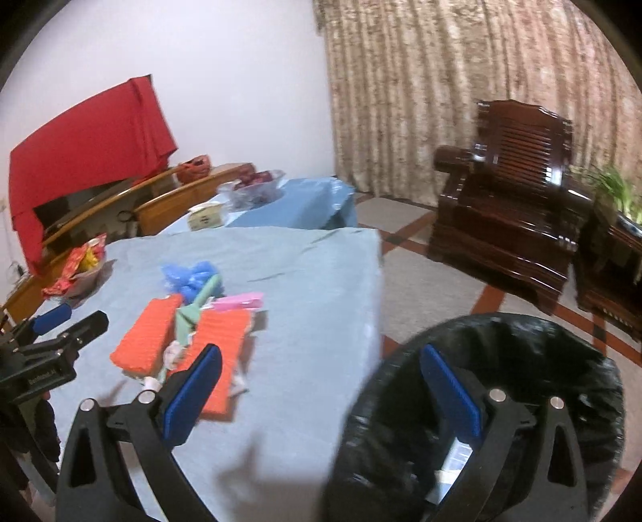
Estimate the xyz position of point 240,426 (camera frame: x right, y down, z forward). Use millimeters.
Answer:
(-86, 163, 217)

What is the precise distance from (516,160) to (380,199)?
4.458ft

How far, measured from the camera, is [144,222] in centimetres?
113.5

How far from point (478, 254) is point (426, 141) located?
124.2 cm

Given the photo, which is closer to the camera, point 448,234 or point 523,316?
point 523,316

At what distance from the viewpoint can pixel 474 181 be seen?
3.817ft

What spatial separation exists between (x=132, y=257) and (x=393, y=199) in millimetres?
2167

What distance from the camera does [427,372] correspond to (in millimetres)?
96

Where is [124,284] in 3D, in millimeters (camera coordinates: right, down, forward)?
(-534, 28, 514)

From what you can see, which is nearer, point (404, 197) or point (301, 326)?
point (301, 326)

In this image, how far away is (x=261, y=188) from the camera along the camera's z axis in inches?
31.45

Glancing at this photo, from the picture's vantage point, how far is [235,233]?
0.633 m

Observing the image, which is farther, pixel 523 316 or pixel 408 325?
pixel 408 325

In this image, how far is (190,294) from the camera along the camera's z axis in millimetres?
356

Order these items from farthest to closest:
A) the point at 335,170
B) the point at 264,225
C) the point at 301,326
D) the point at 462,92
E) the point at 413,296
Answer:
the point at 335,170 → the point at 462,92 → the point at 413,296 → the point at 264,225 → the point at 301,326

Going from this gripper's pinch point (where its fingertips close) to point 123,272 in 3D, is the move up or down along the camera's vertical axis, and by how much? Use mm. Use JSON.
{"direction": "up", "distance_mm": 39}

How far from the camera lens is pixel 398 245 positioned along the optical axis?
148.9cm

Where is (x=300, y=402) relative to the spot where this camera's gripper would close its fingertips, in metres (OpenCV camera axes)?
(-0.022, 0.097, 0.100)

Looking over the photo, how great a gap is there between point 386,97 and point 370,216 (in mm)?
1142

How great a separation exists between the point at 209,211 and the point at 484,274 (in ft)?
4.347

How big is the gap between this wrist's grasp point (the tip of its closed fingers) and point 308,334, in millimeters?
194

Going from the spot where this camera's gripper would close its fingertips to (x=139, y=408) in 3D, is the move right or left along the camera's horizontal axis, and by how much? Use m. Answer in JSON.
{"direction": "left", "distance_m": 0.058}

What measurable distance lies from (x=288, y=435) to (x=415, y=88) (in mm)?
2309

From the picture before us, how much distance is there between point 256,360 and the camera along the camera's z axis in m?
0.293

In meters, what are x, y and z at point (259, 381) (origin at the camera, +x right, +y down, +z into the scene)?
(-0.073, 0.128, 0.266)

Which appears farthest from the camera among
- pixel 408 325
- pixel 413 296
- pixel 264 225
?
pixel 413 296

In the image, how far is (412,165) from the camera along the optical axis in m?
1.946
